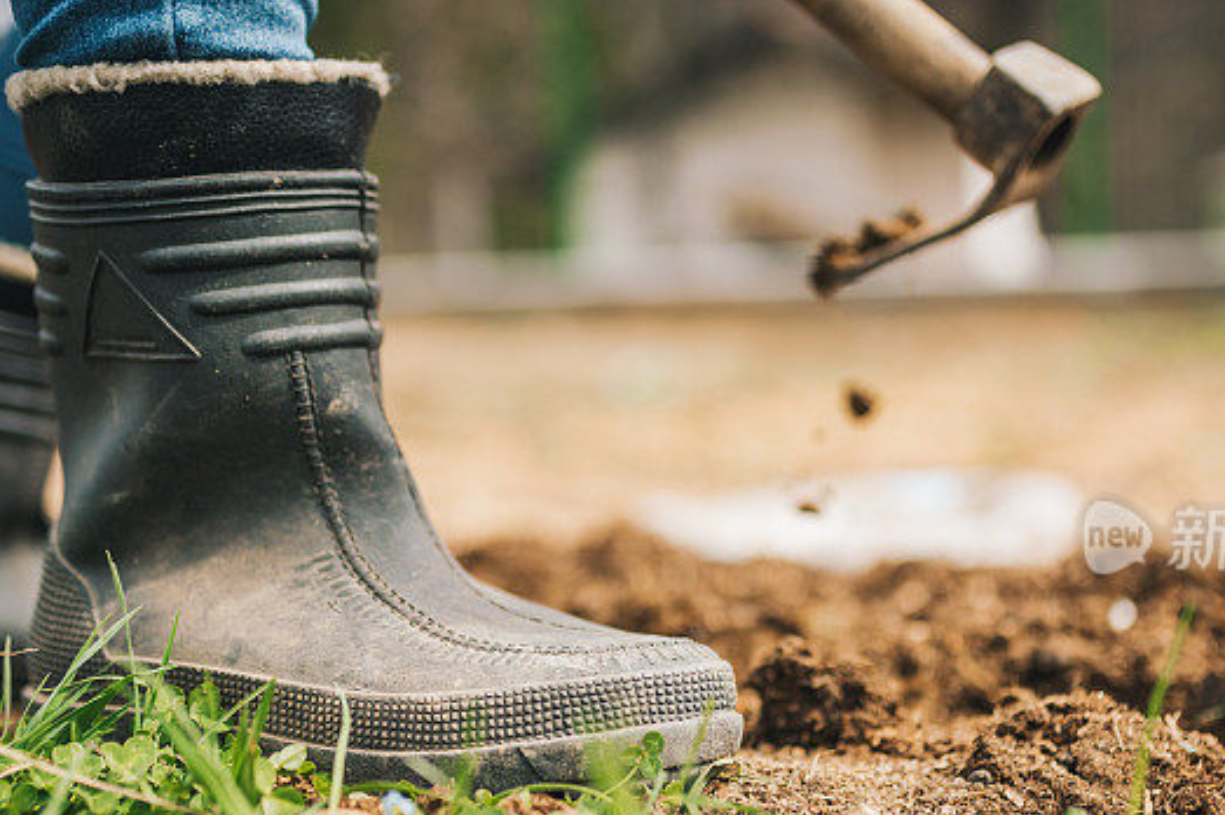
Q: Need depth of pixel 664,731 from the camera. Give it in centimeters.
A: Somewhere near 70.0 cm.
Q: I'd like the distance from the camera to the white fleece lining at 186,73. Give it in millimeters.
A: 711 mm or so.
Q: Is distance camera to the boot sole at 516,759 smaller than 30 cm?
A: no
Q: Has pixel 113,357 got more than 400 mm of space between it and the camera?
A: yes
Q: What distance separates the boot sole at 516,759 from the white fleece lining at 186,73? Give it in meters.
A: That's roughly 0.299 m.
